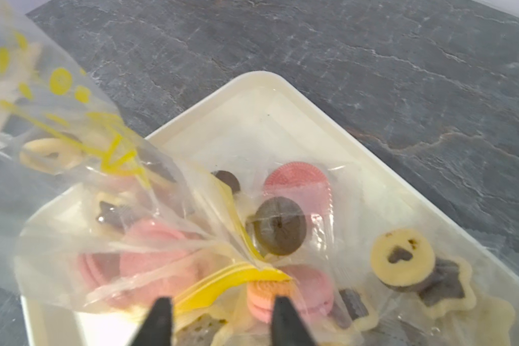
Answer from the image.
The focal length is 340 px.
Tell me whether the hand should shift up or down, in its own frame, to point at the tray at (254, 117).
down
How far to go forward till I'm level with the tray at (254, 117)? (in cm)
18.8
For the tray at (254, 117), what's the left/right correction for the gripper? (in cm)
right: 2.8
